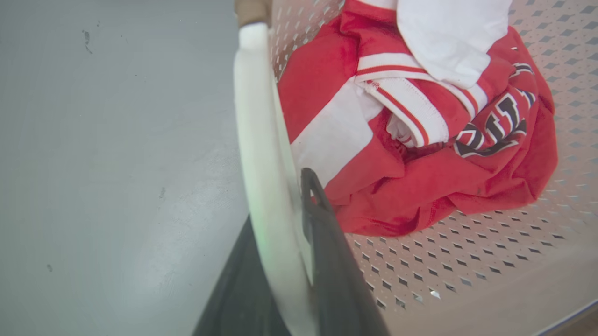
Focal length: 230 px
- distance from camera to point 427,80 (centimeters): 16.6
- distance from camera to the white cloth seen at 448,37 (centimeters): 16.7
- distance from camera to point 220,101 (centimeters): 40.8
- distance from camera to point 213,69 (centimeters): 40.1
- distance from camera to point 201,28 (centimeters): 39.1
